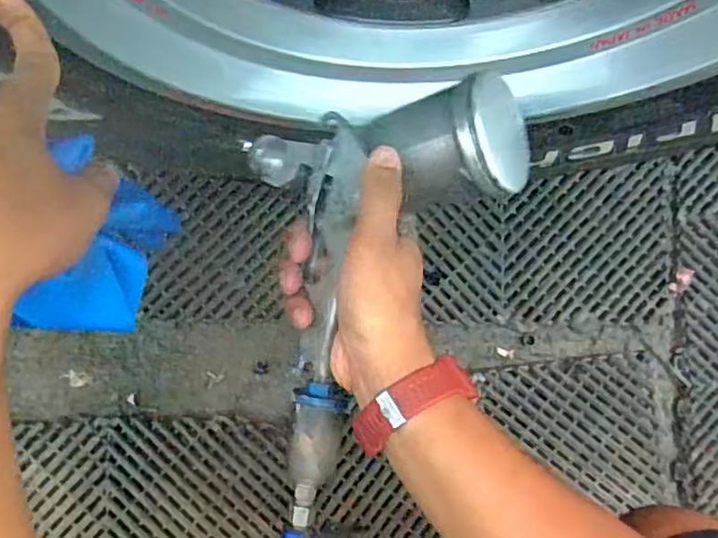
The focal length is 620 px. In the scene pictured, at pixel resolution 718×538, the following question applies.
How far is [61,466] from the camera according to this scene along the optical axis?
63.6 cm

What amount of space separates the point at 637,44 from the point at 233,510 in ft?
1.848

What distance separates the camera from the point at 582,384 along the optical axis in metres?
0.715

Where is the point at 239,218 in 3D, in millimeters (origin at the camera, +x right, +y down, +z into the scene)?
(-130, -54, 685)

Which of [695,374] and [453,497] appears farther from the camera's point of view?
[695,374]

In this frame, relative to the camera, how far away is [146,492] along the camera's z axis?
0.645 metres

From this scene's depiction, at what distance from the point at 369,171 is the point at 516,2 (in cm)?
20.5

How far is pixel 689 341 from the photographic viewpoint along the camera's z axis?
746 millimetres

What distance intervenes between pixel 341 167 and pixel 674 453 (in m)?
0.563

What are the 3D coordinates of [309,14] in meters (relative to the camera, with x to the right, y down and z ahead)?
(-0.037, -0.188, 0.478)

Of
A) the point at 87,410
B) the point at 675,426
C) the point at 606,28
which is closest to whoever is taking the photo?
the point at 606,28

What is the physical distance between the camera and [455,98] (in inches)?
15.52

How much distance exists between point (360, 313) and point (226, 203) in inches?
14.65

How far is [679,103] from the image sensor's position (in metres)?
0.482

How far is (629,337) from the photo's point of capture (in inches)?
29.16

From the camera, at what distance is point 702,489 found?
717mm

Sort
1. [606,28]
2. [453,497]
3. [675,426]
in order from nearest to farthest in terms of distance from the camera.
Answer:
[453,497], [606,28], [675,426]

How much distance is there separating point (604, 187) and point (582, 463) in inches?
12.71

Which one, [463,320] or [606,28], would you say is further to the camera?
[463,320]

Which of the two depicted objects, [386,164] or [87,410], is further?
[87,410]

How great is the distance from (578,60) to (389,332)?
285 millimetres

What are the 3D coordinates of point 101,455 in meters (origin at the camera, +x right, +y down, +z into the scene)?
(-0.273, 0.198, 0.645)

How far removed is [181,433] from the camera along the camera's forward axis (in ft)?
2.148
